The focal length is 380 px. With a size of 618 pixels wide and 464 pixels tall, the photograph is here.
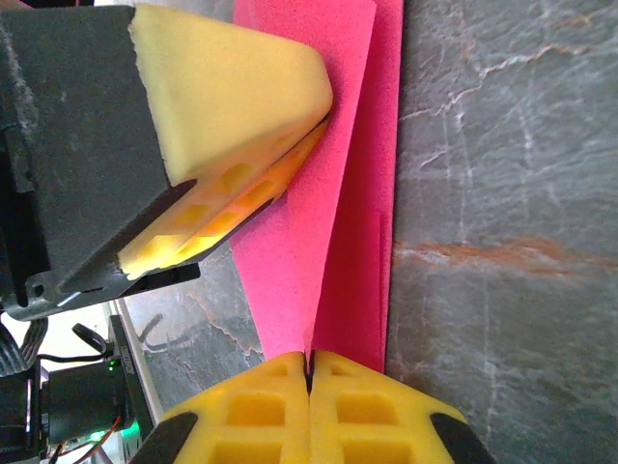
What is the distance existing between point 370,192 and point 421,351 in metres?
0.036

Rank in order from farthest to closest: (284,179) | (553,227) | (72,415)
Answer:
(72,415) > (284,179) > (553,227)

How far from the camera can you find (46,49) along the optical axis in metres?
0.075

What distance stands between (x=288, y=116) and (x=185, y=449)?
61 mm

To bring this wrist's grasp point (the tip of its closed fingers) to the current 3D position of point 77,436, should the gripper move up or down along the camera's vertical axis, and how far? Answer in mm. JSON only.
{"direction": "down", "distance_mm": 147}

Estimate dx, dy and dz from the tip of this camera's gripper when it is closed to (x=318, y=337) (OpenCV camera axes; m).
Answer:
(0.001, -0.007, 0.003)

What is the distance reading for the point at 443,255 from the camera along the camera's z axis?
0.241 ft

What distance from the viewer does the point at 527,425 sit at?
6.0cm

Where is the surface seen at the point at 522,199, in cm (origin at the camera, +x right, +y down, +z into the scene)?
(3.4, -0.5, 6.1)

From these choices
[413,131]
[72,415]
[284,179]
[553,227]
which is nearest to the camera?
[553,227]

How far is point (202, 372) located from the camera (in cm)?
19.3

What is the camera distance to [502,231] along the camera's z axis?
64 mm

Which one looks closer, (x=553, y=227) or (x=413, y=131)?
(x=553, y=227)

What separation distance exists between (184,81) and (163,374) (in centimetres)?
24.7

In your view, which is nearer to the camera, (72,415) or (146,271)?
(146,271)

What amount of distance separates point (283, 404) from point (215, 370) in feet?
0.393

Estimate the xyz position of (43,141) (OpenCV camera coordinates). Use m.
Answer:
(-0.054, -0.018, 0.075)

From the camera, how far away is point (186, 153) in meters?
0.068

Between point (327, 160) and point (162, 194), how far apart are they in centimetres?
4.0

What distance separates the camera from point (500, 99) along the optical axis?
6.4 centimetres

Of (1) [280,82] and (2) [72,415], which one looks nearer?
(1) [280,82]

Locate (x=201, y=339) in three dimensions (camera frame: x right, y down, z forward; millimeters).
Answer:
(-58, 57, 194)

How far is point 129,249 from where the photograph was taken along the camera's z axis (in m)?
0.080

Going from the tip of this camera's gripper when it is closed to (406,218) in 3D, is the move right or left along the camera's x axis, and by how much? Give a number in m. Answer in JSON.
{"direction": "right", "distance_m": 0.020}

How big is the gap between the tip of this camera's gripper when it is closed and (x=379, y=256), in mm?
33

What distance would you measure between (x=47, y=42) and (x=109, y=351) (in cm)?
40.8

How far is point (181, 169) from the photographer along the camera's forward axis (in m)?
0.067
